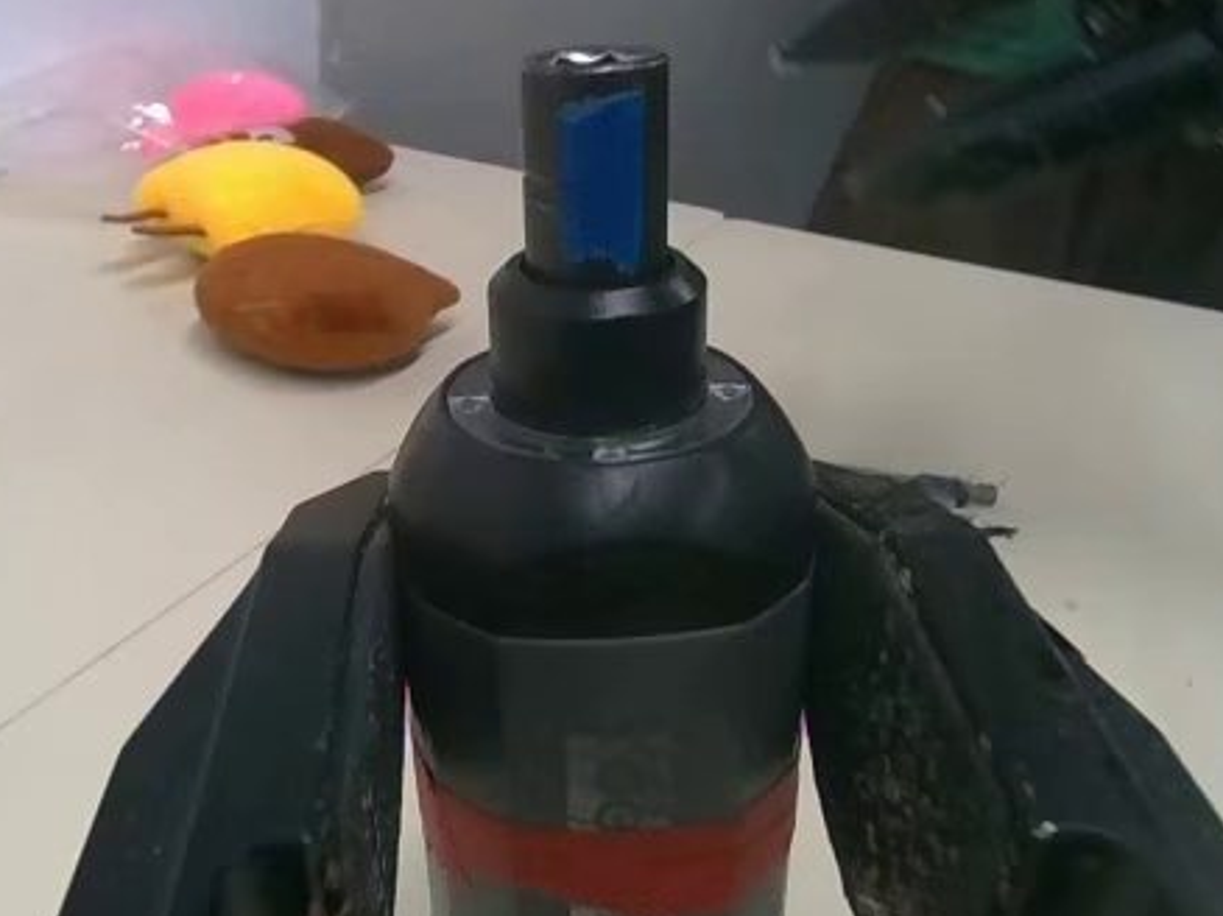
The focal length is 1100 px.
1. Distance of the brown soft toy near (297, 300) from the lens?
0.430 metres.
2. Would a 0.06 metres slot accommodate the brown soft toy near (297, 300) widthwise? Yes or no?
No.
